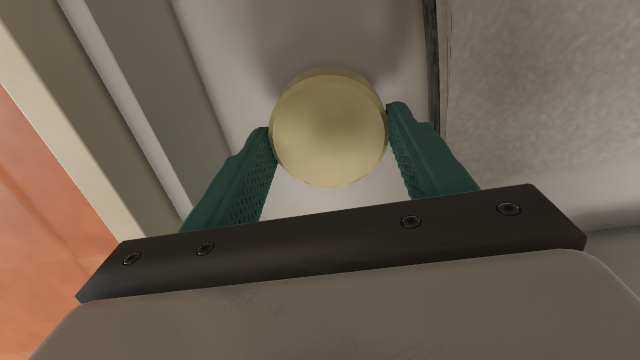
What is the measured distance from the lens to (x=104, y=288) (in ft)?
0.23

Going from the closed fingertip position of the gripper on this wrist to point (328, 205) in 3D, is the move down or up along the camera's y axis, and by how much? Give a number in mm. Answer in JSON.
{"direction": "down", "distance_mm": 52}

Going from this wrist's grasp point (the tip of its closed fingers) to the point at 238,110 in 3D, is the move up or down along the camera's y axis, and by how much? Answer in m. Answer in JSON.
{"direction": "up", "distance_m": 0.026}

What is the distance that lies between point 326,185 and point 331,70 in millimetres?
68

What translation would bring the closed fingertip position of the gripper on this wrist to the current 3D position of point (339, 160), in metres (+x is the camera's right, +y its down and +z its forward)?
(0.006, 0.017, -0.005)

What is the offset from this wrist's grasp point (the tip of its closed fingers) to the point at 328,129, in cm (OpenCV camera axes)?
(-0.1, 0.0, -1.5)

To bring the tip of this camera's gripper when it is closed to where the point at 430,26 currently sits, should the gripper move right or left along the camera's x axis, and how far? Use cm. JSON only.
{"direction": "right", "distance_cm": 6.3}

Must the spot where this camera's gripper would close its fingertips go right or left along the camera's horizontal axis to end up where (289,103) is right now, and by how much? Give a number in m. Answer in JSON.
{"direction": "left", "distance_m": 0.022}

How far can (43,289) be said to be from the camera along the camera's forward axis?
1.36 m

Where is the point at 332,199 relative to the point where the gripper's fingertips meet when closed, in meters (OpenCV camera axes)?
(0.006, 0.046, 0.092)

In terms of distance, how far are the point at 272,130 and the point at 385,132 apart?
6.4 cm

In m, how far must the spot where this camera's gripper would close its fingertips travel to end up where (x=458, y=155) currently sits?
0.09

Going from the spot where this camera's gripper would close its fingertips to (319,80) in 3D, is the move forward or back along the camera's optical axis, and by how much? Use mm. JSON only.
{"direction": "back", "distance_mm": 28}

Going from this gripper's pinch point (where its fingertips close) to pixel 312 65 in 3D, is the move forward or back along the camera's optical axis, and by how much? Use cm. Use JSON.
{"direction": "forward", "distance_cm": 3.2}

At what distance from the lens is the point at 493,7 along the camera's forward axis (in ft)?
0.53

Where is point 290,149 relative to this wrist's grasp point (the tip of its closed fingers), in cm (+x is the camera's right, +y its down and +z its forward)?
(-2.3, 1.1, -0.8)

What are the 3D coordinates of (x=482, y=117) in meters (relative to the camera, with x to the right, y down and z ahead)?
(0.105, -0.040, 0.194)

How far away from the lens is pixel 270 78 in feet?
0.72

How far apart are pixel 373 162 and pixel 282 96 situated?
0.07 m

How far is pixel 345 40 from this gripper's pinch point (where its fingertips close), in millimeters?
72
